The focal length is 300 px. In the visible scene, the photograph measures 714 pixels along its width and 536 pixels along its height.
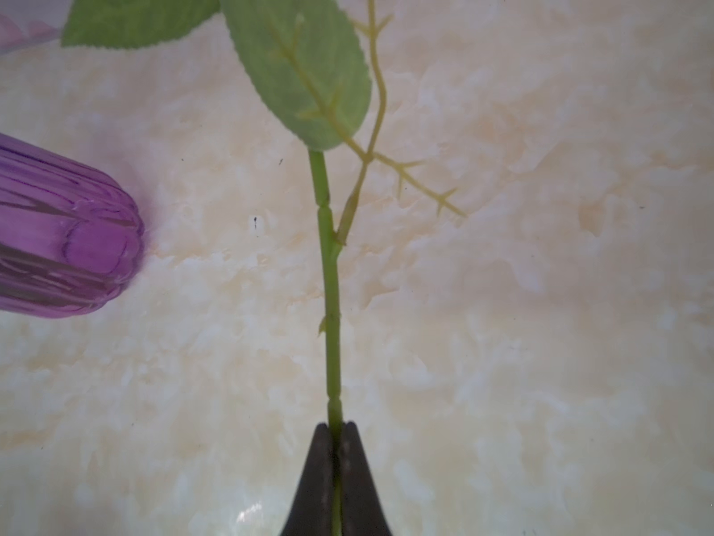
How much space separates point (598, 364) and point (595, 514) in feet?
0.24

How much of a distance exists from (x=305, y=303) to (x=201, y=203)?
11.4 cm

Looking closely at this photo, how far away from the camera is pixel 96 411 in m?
0.21

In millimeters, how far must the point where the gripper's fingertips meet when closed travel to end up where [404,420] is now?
108

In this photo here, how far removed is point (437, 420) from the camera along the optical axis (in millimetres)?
186

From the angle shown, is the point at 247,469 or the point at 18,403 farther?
the point at 18,403

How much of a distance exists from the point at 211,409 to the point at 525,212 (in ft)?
0.80

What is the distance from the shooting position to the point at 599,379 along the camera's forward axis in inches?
7.20

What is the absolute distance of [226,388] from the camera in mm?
201

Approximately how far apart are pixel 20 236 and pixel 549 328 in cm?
30.7

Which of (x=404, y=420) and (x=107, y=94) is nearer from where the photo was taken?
(x=404, y=420)

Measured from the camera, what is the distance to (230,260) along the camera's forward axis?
21.7 cm

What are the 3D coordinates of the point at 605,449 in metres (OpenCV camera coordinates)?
(0.136, 0.094, 0.177)

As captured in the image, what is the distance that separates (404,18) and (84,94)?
0.29m

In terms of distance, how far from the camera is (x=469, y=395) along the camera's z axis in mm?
187

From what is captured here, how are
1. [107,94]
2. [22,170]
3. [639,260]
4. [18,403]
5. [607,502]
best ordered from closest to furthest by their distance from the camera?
[22,170], [607,502], [639,260], [18,403], [107,94]

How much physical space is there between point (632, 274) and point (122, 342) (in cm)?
34.5

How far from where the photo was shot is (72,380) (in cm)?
21.2

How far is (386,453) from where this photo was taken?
0.608ft

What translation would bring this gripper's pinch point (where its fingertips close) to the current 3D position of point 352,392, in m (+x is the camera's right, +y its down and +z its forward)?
(0.005, 0.024, 0.099)

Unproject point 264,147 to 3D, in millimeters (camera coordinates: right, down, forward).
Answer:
(-73, -88, 231)

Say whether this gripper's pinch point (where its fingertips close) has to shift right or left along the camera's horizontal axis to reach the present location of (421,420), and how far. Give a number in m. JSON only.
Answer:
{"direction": "right", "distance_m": 0.048}

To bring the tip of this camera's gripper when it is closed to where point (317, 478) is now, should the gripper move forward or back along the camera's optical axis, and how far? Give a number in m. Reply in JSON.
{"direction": "back", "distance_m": 0.025}

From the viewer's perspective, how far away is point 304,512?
6.1cm

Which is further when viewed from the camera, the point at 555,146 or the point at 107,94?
the point at 107,94

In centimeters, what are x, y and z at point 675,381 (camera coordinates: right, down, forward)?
(17.4, 5.8, 18.0)

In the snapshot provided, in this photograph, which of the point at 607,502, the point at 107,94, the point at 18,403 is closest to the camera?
the point at 607,502
